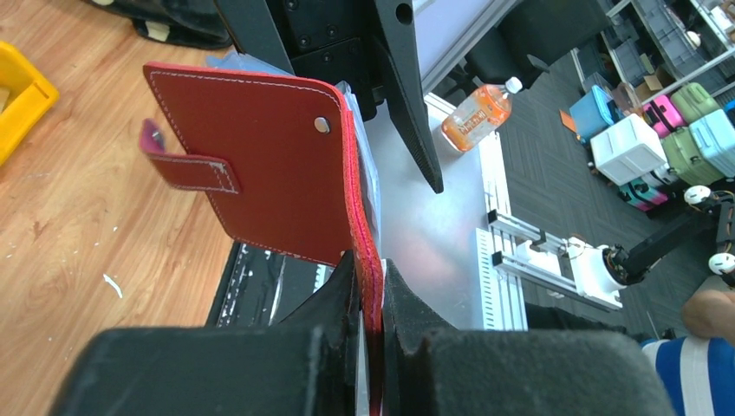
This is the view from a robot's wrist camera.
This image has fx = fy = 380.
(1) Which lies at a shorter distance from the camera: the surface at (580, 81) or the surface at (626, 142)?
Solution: The surface at (626, 142).
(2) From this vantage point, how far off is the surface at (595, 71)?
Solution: 4.37 meters.
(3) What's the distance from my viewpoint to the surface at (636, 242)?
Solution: 3.31 meters.
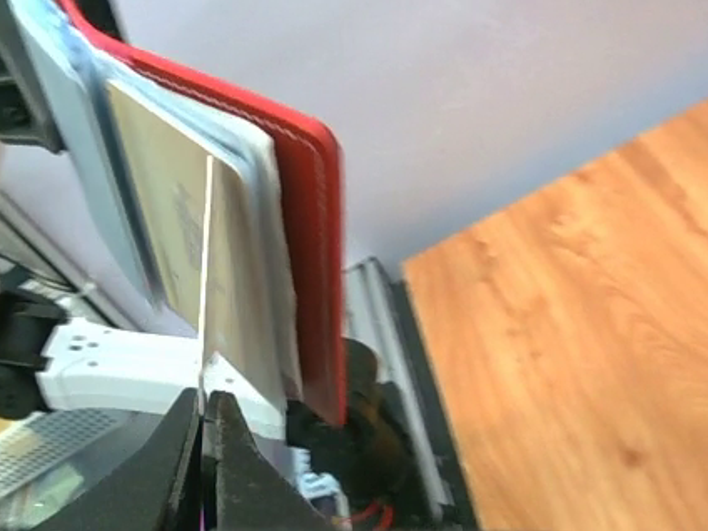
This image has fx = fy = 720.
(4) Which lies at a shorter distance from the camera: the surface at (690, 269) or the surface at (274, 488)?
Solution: The surface at (274, 488).
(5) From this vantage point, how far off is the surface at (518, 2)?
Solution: 0.73 meters.
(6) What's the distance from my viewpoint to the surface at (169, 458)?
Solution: 0.10 meters.
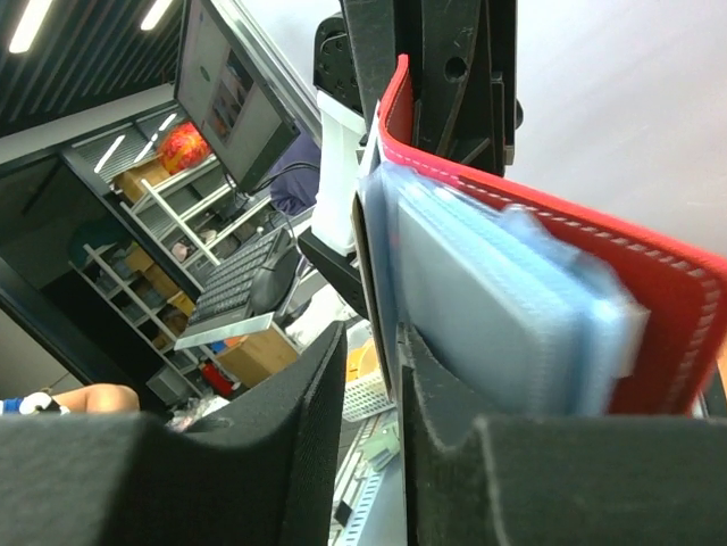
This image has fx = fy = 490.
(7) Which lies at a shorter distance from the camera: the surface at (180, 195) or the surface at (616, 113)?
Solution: The surface at (616, 113).
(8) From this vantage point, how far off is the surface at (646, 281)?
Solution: 0.09 meters.
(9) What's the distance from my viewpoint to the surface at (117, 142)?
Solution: 4.50 meters.
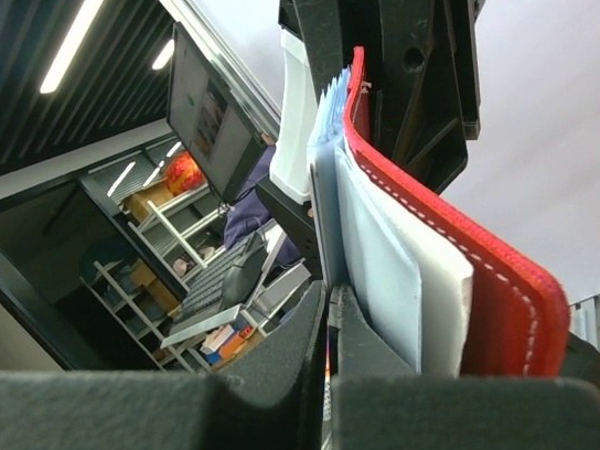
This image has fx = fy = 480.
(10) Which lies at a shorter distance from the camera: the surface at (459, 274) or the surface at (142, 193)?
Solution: The surface at (459, 274).
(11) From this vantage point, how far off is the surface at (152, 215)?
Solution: 4.57 meters.
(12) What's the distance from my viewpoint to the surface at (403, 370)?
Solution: 0.08 meters.
